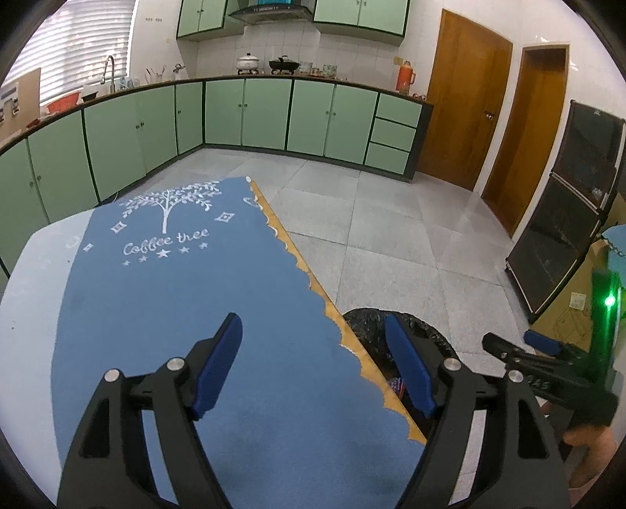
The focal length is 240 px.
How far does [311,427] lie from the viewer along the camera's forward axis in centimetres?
15.3

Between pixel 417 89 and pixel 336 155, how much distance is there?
1.203m

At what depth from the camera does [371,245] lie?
4.057ft

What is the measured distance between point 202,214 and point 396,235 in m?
1.201

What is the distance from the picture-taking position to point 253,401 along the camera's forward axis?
16.3 centimetres

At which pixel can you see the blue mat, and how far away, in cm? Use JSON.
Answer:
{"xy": [175, 298], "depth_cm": 22.3}

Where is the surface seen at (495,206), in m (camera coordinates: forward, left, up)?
(2.089, -2.011, 0.568)

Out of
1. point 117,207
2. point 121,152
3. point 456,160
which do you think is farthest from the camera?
point 456,160

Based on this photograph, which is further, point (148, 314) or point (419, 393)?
point (148, 314)

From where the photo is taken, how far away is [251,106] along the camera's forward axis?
1.891 meters

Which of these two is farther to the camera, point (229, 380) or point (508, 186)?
point (508, 186)

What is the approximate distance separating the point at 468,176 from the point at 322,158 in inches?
69.99

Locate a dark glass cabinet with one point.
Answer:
[567, 212]

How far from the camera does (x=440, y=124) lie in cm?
206.3

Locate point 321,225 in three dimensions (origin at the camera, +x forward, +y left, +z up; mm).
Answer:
(1317, -33, 174)

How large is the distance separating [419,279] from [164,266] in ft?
3.552

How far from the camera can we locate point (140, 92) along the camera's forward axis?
1096 millimetres

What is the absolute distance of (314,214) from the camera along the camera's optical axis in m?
1.389

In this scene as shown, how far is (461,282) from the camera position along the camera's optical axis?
1109mm
